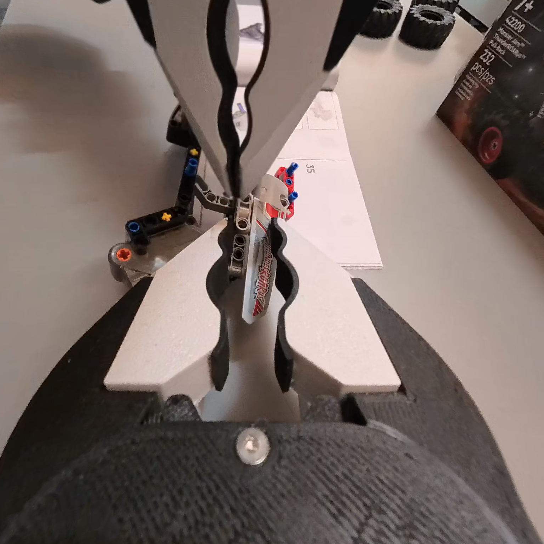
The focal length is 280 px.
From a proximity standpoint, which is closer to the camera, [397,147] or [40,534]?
[40,534]

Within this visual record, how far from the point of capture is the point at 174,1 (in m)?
0.076

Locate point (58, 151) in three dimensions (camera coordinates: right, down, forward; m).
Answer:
(-0.169, -0.096, 0.207)

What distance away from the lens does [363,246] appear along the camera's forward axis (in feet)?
0.664

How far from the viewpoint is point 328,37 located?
78mm

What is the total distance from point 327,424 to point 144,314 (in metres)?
0.054

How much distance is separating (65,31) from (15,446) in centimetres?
41.8

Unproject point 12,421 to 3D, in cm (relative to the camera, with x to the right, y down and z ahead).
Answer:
(-12.5, 7.1, 13.6)

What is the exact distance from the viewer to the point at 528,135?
214 millimetres

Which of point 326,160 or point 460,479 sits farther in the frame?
point 326,160

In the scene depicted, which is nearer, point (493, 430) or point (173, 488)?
point (173, 488)

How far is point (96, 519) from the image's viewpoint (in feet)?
0.142

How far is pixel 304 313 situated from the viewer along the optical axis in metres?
0.083

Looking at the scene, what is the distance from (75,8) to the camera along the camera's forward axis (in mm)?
300

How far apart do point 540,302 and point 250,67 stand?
0.286 m

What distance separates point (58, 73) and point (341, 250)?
12.42 inches

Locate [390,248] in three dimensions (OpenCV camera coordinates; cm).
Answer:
(8.2, -1.8, 20.4)

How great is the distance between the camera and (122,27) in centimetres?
29.3

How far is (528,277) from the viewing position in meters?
0.207

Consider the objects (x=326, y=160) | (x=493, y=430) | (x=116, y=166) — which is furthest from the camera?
(x=326, y=160)

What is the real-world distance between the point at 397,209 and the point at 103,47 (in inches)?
13.36

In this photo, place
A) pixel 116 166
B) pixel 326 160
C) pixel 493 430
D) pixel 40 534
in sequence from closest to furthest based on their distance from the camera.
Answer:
pixel 40 534
pixel 493 430
pixel 116 166
pixel 326 160

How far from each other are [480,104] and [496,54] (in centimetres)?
3.5
